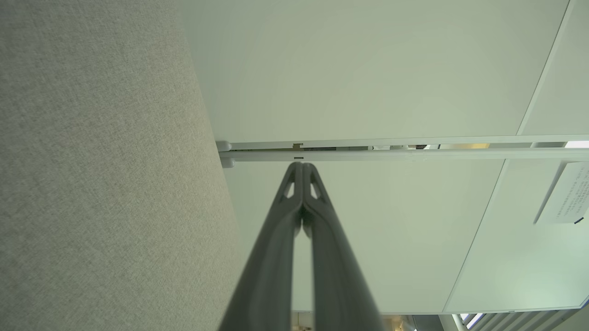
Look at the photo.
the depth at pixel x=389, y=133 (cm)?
It's about 74.4 cm away.

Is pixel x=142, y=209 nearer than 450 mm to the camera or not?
Yes.

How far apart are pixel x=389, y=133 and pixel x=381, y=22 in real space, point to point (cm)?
Roughly 33.2 cm.

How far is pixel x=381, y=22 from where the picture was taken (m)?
Depth: 0.598 m.

